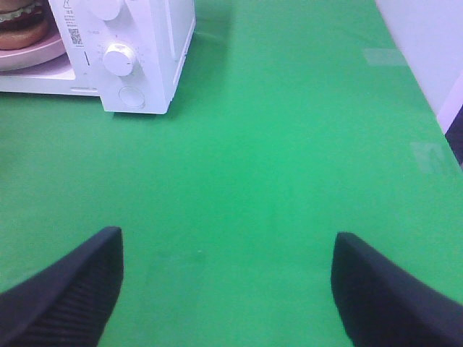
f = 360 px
Find the gripper displacement, left-right and up-down in the camera view, that aligns it with the microwave near [156, 43].
1. right 8.4 cm, then up 4.7 cm
2. left 8.4 cm, then up 4.7 cm
3. right 8.4 cm, then down 4.7 cm
4. left 8.4 cm, then down 4.7 cm
-> 2.
Give me the depth of the microwave near [156, 43].
1. 44.4 cm
2. 69.5 cm
-> 1.
